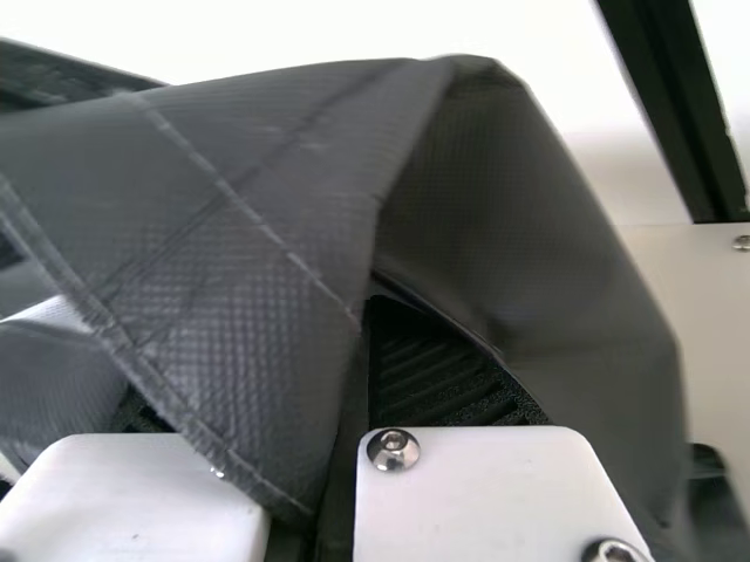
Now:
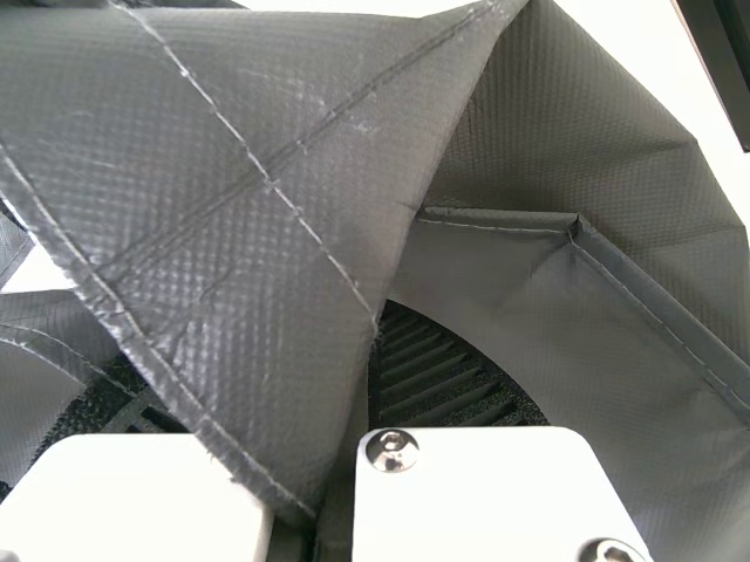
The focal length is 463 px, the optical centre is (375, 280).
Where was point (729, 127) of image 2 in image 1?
[674, 197]
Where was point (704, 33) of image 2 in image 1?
[650, 111]
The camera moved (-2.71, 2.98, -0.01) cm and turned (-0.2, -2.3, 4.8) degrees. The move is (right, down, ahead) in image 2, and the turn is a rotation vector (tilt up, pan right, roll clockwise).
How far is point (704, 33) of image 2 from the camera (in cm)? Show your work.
Same point in image 1: (650, 111)
Lens distortion: small
With the camera's turn undone = (650, 111) rotated by (0.2, 2.3, -4.8) degrees = (660, 81)
Parallax in y = 81 - 33 = 48 px
Pixels from centre = 81 - 280 = -199 px
Depth = (focal length * move down - pixels from centre * move ahead) / parallax = (463 * 2.98 - (-199) * (-0.01)) / 48 = (1379.74 - 1.99) / 48 = 1377.75 / 48 = 28.7 cm
